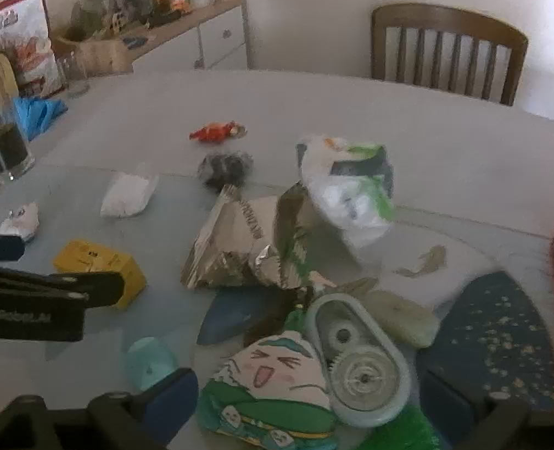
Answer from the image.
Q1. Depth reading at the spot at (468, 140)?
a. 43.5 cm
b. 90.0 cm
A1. a

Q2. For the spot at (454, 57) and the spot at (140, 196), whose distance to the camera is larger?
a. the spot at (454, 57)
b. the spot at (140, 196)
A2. a

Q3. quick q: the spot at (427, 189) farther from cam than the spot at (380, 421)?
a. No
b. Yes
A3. b

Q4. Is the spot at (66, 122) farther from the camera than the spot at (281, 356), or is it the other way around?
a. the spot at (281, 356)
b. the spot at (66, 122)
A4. b

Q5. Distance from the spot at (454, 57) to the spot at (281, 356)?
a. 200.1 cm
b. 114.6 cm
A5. b

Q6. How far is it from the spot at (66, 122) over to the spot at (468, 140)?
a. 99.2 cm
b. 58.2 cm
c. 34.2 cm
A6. b

